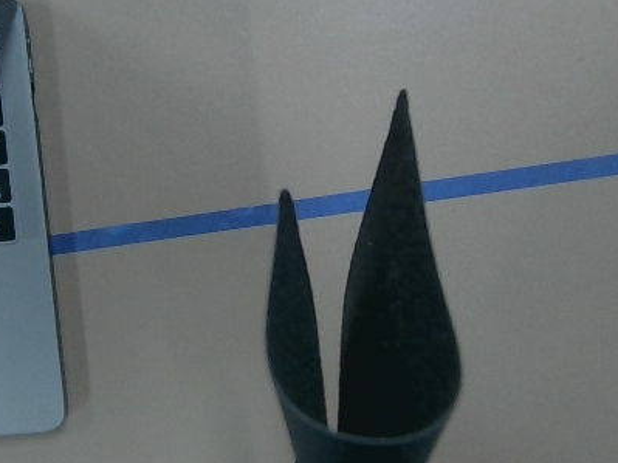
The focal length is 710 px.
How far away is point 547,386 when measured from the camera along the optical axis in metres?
0.35

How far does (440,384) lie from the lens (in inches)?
5.09

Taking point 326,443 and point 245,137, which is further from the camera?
point 245,137

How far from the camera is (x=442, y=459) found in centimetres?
35.2

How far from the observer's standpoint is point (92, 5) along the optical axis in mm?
343

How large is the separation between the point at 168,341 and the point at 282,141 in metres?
0.11

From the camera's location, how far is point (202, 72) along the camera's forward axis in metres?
0.34

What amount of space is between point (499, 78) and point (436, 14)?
43 millimetres

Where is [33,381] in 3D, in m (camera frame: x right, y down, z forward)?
(-0.134, 0.073, 0.347)

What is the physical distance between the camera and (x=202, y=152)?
34.6 cm

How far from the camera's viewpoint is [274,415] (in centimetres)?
35.2

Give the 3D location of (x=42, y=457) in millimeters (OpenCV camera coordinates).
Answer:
(-132, 112, 356)

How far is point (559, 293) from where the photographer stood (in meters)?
0.35

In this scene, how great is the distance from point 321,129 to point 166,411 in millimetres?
158

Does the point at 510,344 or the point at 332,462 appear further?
the point at 510,344

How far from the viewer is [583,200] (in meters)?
0.34

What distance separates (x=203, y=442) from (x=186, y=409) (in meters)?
0.02

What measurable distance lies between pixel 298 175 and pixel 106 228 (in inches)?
3.86

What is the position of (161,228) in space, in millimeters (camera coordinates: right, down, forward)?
(-72, -2, 348)

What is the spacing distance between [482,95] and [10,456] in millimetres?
292
